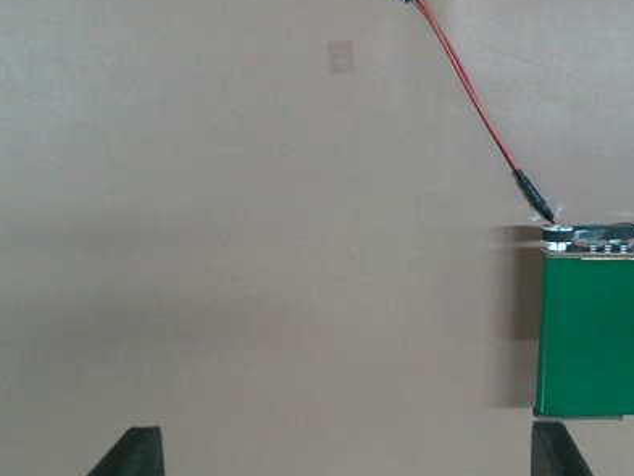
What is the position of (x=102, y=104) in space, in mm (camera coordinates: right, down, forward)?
(-198, -125, 602)

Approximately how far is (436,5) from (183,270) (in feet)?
1.151

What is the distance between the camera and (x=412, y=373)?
635 millimetres

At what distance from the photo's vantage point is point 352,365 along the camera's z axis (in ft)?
2.087

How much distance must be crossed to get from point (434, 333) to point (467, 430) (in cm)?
11.0

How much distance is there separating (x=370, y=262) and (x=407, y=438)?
0.189 meters

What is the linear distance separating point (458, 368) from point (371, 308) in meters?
0.110

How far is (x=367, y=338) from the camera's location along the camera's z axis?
0.630m

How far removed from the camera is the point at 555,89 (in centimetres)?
57.8

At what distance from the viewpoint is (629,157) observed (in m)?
0.585

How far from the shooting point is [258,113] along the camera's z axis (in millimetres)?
596

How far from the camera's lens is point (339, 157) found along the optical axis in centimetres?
60.0

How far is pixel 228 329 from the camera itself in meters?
0.635

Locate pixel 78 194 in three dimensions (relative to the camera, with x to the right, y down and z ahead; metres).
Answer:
(-0.223, -0.042, 0.617)

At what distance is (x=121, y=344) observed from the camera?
642 mm

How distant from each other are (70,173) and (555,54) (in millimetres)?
476

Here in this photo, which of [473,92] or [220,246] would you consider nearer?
[473,92]

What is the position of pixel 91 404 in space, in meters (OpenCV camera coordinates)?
(-0.220, 0.163, 0.654)

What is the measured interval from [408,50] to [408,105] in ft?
0.169
